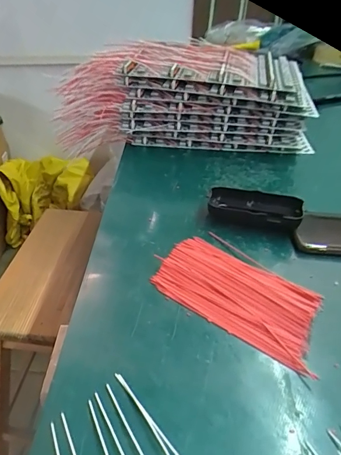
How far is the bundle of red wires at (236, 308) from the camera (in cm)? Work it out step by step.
Edges: (150, 281), (316, 376)
True size ≈ 18.2 cm
Apparent size = sqrt((316 - 150)^2 + (376 - 281)^2) = 191 px
Focal length ≈ 390 px
Distance from the camera = focal length * true size / apparent size = 390 * 18.2 / 191 = 37.2 cm
